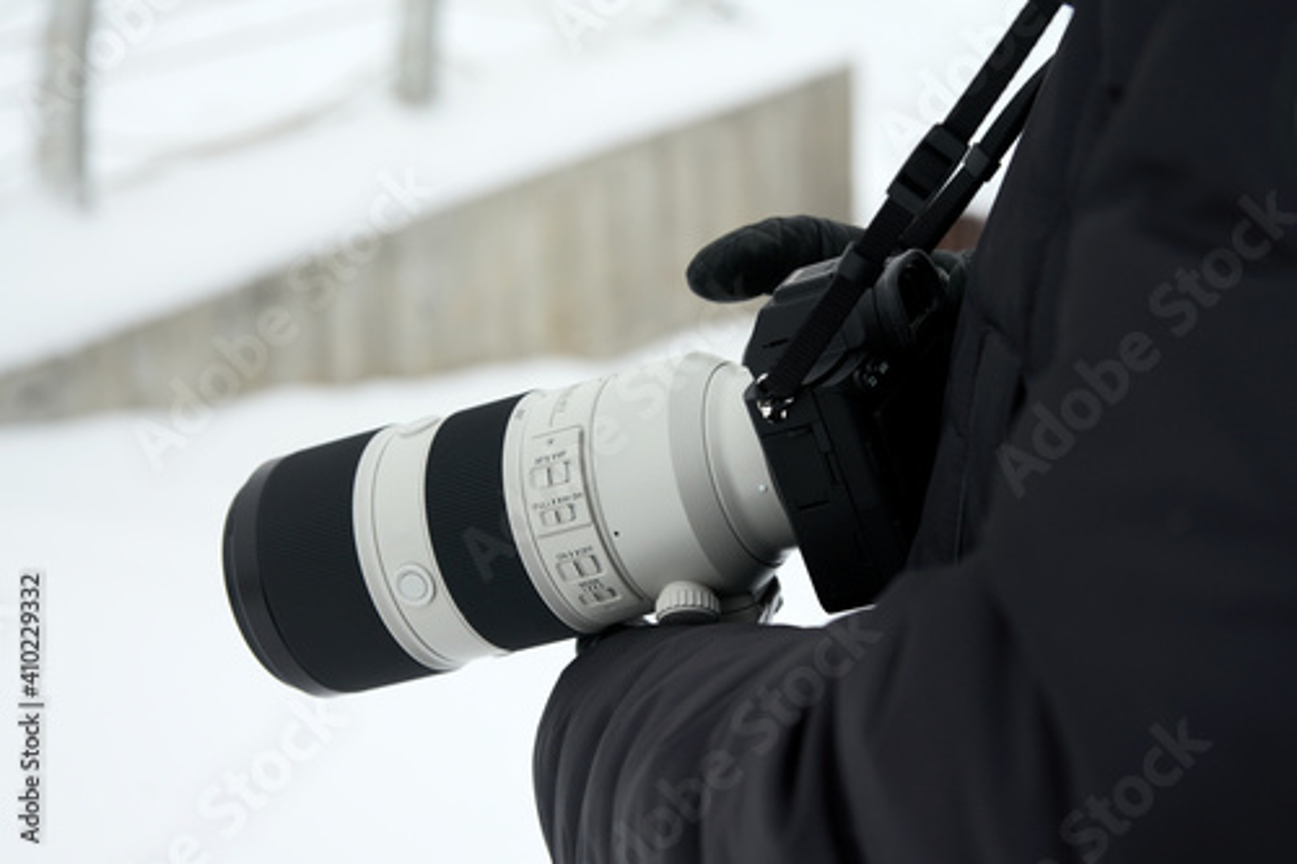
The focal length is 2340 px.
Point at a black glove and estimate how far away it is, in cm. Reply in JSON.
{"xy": [784, 255], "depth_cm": 84.5}
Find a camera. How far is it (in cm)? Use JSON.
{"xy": [603, 499], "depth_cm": 82.7}
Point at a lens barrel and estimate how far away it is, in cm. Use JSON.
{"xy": [309, 574], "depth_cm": 85.7}
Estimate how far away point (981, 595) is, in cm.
55.6
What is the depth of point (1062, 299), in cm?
56.5
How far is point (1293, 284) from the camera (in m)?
0.548
